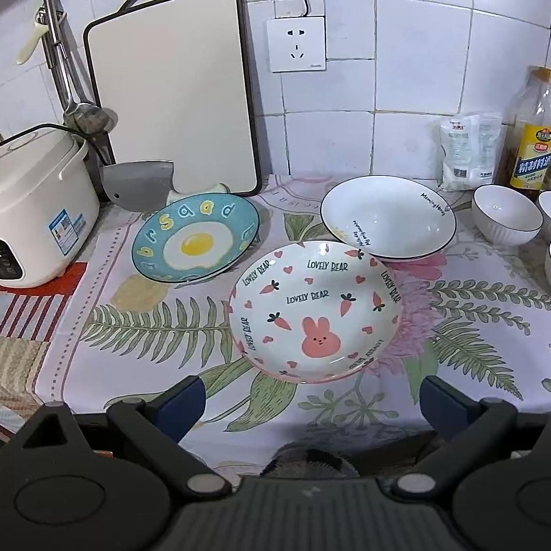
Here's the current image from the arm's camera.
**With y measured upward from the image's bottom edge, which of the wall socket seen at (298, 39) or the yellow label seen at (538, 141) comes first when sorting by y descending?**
The wall socket.

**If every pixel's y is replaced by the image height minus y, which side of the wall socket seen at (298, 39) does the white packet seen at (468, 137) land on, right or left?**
Right.

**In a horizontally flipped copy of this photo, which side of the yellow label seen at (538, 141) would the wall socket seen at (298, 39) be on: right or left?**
Right.

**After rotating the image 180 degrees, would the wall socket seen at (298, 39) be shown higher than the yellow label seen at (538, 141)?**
No.

